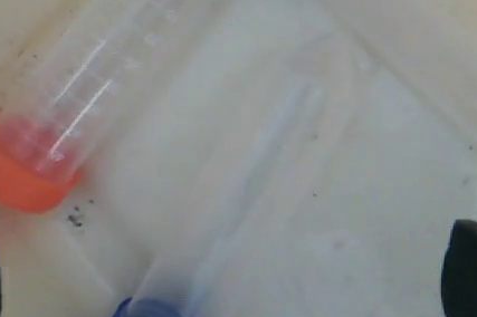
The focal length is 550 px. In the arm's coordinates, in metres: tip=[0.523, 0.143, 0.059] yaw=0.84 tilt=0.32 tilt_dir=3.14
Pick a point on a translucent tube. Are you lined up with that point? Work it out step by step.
Translucent tube: at (26, 155)
Where the gripper would land: (256, 196)
Error right in the picture: about -0.066 m
Error up in the picture: about 0.014 m
Picture right, in the arm's axes = (cos(yaw), sin(yaw)) = (cos(0.84), sin(0.84)) = (0.667, 0.745)
Picture up, in the arm's axes = (-sin(yaw), cos(yaw)) = (-0.745, 0.667)
Move = error right * picture right + error up * picture up = -0.066 * (0.667, 0.745) + 0.014 * (-0.745, 0.667) = (-0.054, -0.040) m
Target = tip + move = (0.523, 0.143) + (-0.054, -0.040) = (0.469, 0.103) m
Distance to move = sqrt((-0.054)^2 + (-0.040)^2) = 0.067 m
Lined up (within 0.02 m)? 0.067 >= 0.02, so no
